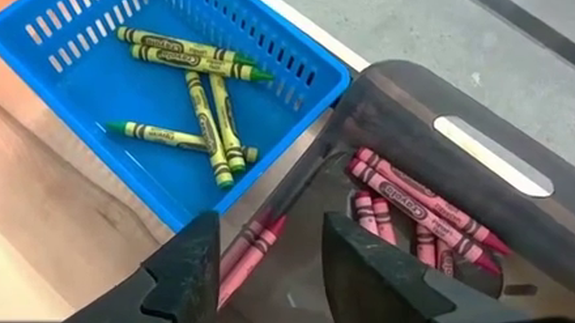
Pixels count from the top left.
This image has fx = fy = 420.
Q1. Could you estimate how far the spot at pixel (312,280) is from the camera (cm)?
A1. about 23.1 cm

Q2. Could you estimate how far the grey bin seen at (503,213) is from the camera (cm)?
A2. about 22.7 cm

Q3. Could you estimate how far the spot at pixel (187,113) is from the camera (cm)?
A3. about 25.0 cm

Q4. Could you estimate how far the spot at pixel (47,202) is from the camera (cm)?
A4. about 22.5 cm

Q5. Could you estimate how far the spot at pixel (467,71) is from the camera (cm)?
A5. about 131.1 cm

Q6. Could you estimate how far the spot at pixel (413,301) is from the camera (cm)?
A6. about 6.7 cm

